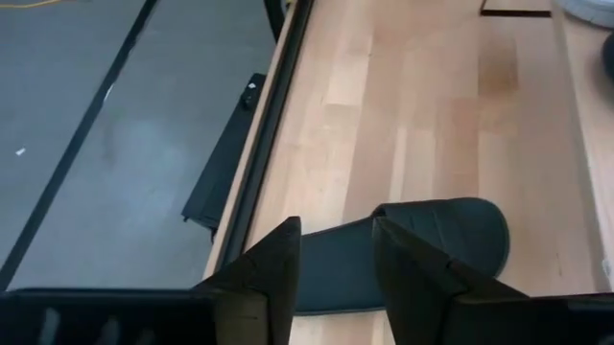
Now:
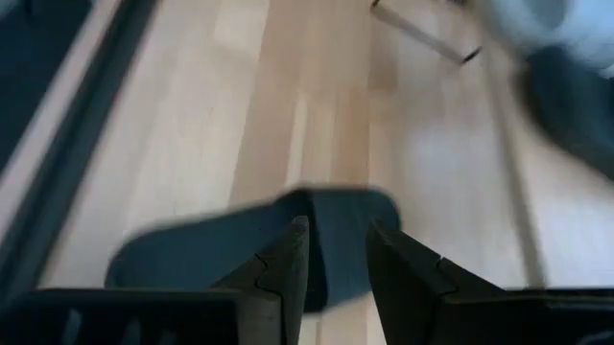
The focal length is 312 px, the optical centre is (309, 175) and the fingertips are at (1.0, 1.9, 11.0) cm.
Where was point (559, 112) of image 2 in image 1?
out of view
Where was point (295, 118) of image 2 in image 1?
[396, 147]
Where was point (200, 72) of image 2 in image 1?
[318, 131]
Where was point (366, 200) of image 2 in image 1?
[452, 208]
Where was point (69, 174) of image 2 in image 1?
[245, 214]
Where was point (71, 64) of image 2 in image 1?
[246, 146]
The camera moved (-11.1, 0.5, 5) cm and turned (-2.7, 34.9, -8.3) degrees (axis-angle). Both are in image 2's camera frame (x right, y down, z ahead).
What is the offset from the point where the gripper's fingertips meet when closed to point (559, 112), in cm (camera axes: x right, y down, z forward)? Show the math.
Match in image 1: out of view, so can't triangulate
Depth: about 23.4 cm
Right of the camera: about 19.1 cm
Down from the camera: about -4.8 cm
From the fingertips = (right, down, depth) - fingertips = (19.1, -4.8, 23.4) - (1.0, 1.9, 11.0) = (18.1, -6.7, 12.4) cm
Between the fingers? no
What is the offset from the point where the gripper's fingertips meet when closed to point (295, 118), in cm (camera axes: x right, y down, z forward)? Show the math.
Match in image 1: (396, 147)
Lens distortion: small
Without the rotation = (396, 147) rotated by (2.7, -34.9, 8.3) degrees = (205, 130)
Disparity in x = 205 - 295 = -90 px
Pixels from centre = 205 - 309 = -104 px
Depth = (focal length * move right - pixels from centre * move ahead) / disparity = (312 * (-11.1) - (-104) * 5) / (-90) = (-3463.2 - (-520)) / (-90) = -2943.2 / (-90) = 32.7 cm
Right of the camera = (x - centre x) * depth / focal length = (295 - 309) * 32.7 / 312 = -1.5 cm
Down from the camera = (y - centre y) * depth / focal length = (118 - 175) * 32.7 / 312 = -6.0 cm
From the fingertips = (right, down, depth) - fingertips = (-1.5, -6.0, 32.7) - (1.0, 1.9, 11.0) = (-2.5, -7.9, 21.7) cm
Between the fingers? no
